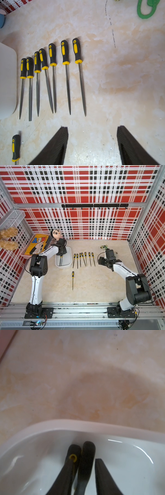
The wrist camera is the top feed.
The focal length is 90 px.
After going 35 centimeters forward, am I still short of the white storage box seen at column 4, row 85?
no
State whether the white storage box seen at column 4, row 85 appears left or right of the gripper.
It's left for the white storage box seen at column 4, row 85.
